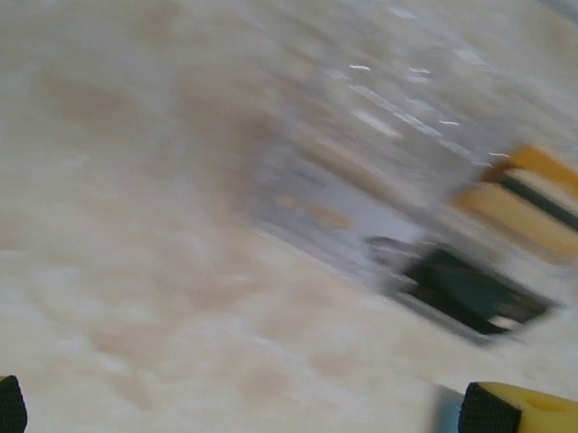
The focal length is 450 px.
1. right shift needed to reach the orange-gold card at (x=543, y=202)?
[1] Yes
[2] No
[1] Yes
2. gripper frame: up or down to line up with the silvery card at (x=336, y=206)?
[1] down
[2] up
[1] down
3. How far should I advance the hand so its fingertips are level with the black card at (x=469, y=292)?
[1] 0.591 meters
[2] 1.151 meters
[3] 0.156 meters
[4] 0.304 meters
[3] 0.156 meters
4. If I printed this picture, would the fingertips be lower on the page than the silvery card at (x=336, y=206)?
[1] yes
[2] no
[1] yes
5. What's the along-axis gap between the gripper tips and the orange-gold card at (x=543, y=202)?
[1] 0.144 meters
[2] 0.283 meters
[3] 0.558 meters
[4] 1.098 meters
[1] 0.144 meters
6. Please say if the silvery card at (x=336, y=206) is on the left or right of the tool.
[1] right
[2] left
[1] right
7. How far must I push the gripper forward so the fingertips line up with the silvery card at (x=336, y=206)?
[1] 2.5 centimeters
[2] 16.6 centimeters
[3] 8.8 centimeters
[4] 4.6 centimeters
[2] 16.6 centimeters
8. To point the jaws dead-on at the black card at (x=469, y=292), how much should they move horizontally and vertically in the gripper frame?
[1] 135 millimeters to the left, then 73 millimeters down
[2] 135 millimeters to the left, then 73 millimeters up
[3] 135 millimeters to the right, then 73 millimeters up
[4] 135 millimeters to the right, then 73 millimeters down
[4] 135 millimeters to the right, then 73 millimeters down
